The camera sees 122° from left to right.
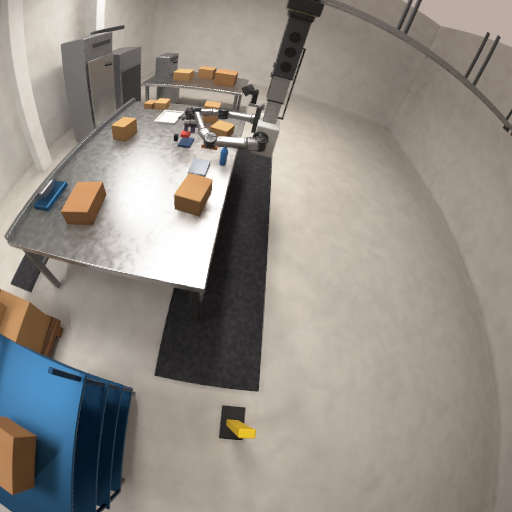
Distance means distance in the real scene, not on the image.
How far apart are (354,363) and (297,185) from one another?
2.616 meters

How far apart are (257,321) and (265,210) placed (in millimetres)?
1474

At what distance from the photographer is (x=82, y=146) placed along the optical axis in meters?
1.879

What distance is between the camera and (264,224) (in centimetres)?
291.7

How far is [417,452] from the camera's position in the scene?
5.313ft

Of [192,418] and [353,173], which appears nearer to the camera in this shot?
[192,418]

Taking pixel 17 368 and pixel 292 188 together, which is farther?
pixel 292 188

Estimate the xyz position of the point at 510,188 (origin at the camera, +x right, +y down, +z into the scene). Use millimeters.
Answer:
(4735, -1256, 2542)

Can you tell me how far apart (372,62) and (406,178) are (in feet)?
13.467

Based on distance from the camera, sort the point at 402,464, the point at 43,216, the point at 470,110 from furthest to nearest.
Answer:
the point at 470,110
the point at 402,464
the point at 43,216

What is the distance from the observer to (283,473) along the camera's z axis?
1.450 meters

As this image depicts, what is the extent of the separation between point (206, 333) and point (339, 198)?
2875mm

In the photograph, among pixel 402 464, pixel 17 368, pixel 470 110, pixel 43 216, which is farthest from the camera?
pixel 470 110

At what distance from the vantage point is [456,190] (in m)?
4.023

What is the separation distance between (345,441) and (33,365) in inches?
96.13

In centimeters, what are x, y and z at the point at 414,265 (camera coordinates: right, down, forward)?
(246.9, 14.8, 319.6)

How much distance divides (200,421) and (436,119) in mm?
7942

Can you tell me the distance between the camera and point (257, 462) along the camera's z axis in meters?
1.485

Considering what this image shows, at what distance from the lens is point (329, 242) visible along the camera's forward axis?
9.904 feet

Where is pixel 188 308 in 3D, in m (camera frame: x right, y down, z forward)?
(-0.624, 0.485, 2.134)

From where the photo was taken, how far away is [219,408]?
5.606 feet

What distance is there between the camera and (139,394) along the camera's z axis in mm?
1612

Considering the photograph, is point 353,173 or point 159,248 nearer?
point 159,248
